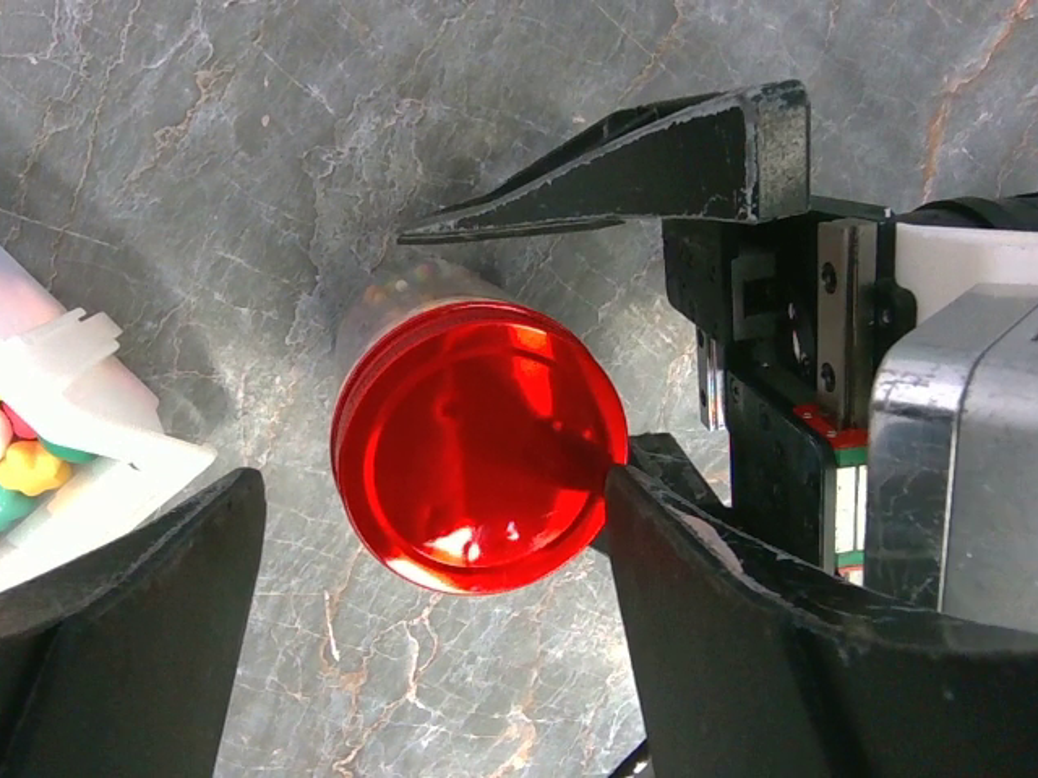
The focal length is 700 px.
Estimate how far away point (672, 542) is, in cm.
10.2
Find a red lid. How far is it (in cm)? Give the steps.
Location: (479, 417)
Opposite edges: (353, 521), (603, 371)
Apparent size = sqrt((603 - 353)^2 + (521 - 371)^2) = 292 px
Physical size ≈ 6.1 cm
Distance = focal length * physical size / apparent size = 700 * 6.1 / 292 = 14.6 cm
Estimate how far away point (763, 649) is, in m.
0.075
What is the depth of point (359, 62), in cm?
23.5
